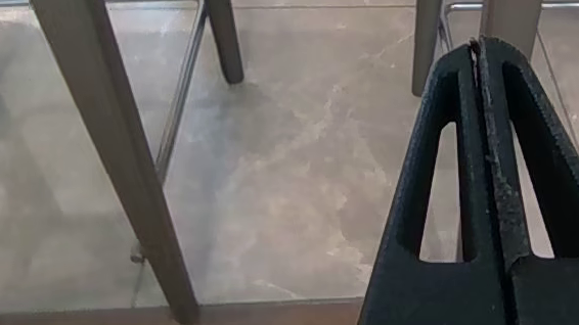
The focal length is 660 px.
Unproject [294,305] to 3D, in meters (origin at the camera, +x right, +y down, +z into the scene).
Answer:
(0.010, 0.174, 0.859)

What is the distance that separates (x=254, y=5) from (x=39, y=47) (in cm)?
37.4

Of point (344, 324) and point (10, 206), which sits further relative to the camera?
point (10, 206)

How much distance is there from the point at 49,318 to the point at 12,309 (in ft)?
0.157

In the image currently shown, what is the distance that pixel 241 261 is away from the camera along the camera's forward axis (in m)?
0.909

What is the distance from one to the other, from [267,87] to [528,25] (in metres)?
0.681

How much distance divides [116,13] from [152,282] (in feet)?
1.960

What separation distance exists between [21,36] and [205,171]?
483 millimetres

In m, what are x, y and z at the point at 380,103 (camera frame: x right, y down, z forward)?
(0.148, -0.097, 1.075)

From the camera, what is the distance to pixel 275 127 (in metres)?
1.060

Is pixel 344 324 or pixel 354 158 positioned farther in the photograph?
pixel 354 158

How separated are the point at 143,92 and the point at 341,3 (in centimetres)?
40.1

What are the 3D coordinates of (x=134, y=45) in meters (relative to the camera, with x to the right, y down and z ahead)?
(-0.268, -0.211, 1.226)

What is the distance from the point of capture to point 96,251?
37.01 inches

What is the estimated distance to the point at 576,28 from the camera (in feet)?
3.820

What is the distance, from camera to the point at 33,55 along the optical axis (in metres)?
1.220

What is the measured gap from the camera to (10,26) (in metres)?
1.283

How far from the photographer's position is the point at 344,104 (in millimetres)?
1082

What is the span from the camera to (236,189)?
987 millimetres

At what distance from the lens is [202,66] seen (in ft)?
3.852
